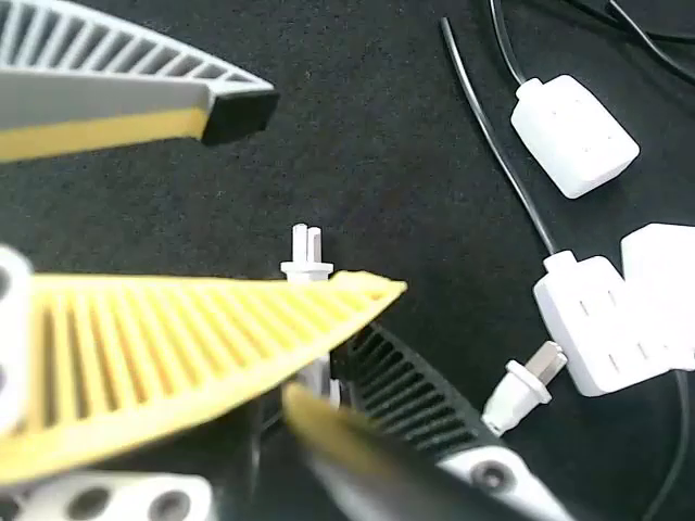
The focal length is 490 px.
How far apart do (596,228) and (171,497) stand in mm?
202

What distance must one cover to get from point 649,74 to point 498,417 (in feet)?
0.59

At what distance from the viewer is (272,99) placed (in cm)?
10.8

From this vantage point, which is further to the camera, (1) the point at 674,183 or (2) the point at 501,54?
(2) the point at 501,54

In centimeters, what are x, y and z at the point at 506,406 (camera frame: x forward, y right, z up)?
(18.6, 6.2, -5.8)

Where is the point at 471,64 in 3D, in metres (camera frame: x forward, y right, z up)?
(0.240, 0.064, 0.091)

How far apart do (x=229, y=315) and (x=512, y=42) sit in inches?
8.97

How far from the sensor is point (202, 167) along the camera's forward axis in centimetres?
22.8

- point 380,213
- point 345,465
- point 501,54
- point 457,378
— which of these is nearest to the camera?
point 345,465

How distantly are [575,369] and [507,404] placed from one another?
29 millimetres

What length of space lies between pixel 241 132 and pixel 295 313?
0.172 ft

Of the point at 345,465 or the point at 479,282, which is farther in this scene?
the point at 479,282

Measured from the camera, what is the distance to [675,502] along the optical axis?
0.18m

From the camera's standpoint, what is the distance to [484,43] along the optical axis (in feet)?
0.80

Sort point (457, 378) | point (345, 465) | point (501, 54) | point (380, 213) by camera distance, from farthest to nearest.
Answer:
point (501, 54) → point (380, 213) → point (457, 378) → point (345, 465)

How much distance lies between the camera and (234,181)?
226 millimetres

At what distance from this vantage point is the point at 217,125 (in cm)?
10.8

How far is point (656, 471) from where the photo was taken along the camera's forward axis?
0.611 feet

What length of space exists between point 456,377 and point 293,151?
12.3 cm

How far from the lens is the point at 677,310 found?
18.6 centimetres

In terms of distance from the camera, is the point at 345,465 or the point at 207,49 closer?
the point at 345,465

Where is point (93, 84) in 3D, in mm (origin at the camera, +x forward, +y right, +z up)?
(89, -44, 30)

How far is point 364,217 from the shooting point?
8.63 inches
